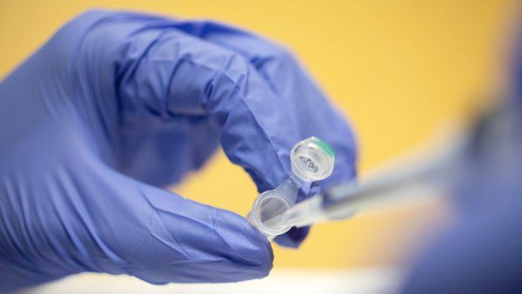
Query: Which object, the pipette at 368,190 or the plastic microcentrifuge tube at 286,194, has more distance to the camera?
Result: the plastic microcentrifuge tube
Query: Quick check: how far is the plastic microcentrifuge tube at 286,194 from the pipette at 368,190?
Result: around 4.6cm
